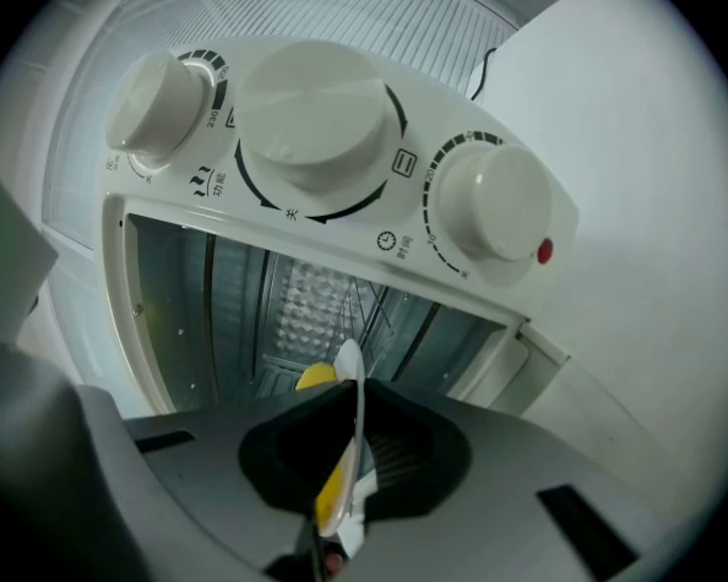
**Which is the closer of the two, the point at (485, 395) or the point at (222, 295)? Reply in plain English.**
Of the point at (222, 295) and the point at (485, 395), the one nearer the lens is the point at (485, 395).

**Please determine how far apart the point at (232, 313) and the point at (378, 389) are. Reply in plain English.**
The point at (378, 389) lies at a distance from the point at (232, 313) of about 36.7 cm.

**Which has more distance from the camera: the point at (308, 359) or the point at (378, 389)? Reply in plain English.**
Seen from the camera, of the point at (378, 389) and the point at (308, 359) the further one is the point at (308, 359).

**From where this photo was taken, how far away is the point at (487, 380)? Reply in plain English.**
Seen from the camera, the point at (487, 380) lies at a depth of 9.8 cm.

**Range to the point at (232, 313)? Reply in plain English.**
The camera depth at the point at (232, 313) is 32.3 cm.

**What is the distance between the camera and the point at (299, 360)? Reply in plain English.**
The picture puts the point at (299, 360) at a depth of 34.4 cm.

